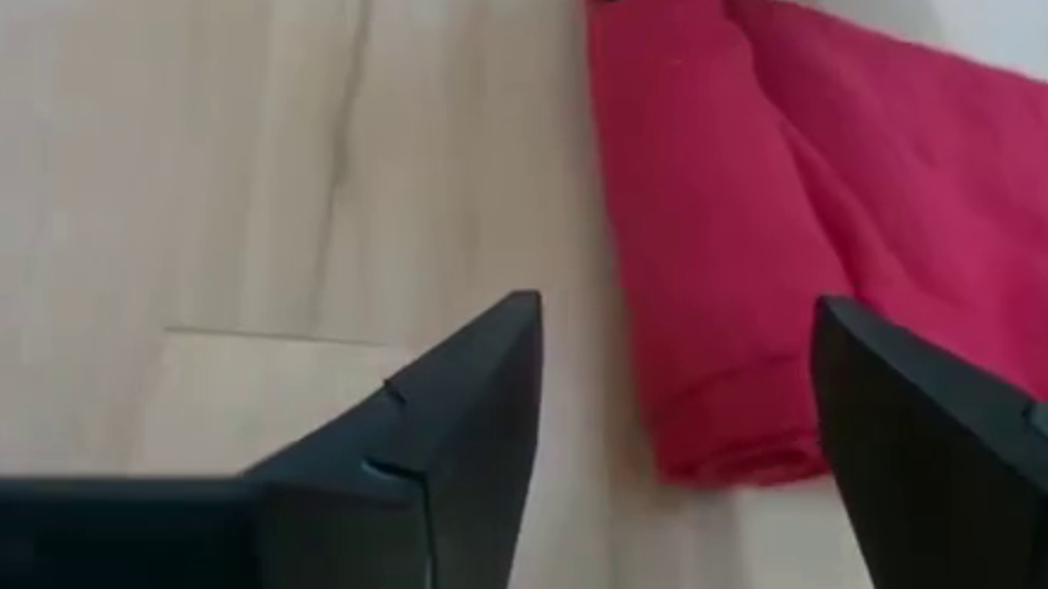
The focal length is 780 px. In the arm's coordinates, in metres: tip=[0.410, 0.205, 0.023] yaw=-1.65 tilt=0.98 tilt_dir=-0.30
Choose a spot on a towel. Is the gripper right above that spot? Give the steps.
Towel: at (1044, 218)
Where the gripper would land: (605, 398)
Gap right in the picture ≈ 0.124 m
Gap up in the picture ≈ 0.062 m
Picture right, in the arm's axes = (cos(yaw), sin(yaw)) = (cos(-1.65), sin(-1.65)) = (-0.079, -0.997)
Picture up, in the arm's axes = (-sin(yaw), cos(yaw)) = (0.997, -0.079)
Move = gap right * picture right + gap up * picture up = 0.124 * (-0.079, -0.997) + 0.062 * (0.997, -0.079) = (0.052, -0.129) m
Target = tip + move = (0.410, 0.205) + (0.052, -0.129) = (0.462, 0.076) m
Distance to move = sqrt(0.052^2 + (-0.129)^2) = 0.139 m
Lined up (within 0.02 m)? 0.139 >= 0.02, so no
